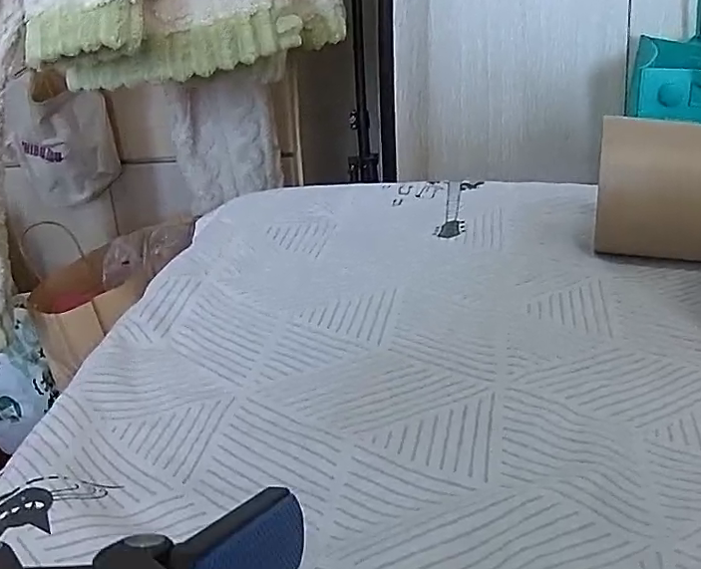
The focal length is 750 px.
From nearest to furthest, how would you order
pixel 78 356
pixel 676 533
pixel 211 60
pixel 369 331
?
pixel 676 533
pixel 369 331
pixel 211 60
pixel 78 356

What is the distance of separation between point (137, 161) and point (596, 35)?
82.0 centimetres

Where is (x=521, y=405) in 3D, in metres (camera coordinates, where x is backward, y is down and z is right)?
(-0.269, 0.045, 0.063)

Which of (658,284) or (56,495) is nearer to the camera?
(56,495)

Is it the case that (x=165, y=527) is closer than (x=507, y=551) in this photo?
No

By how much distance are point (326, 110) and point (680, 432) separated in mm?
1183

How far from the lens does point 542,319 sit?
0.327 metres

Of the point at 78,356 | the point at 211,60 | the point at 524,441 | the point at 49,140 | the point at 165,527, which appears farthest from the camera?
the point at 49,140

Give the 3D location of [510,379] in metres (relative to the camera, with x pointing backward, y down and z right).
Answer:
(-0.285, 0.037, 0.062)

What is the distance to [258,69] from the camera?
0.908 meters

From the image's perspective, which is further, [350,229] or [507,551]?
[350,229]

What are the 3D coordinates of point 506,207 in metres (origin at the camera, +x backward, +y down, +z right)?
(-0.456, -0.048, 0.096)

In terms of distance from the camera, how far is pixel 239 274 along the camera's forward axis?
1.293ft

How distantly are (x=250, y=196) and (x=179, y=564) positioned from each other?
16.34 inches

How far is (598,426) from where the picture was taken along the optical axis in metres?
0.251

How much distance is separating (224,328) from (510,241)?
0.553ft

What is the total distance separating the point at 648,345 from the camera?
30.0 cm

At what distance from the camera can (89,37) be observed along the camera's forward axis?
62.9 centimetres

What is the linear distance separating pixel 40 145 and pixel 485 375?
1148 millimetres

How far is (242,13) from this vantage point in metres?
0.765

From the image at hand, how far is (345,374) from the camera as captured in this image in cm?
29.9

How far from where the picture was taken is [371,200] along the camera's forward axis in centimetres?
48.7

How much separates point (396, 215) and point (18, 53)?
2.155 feet
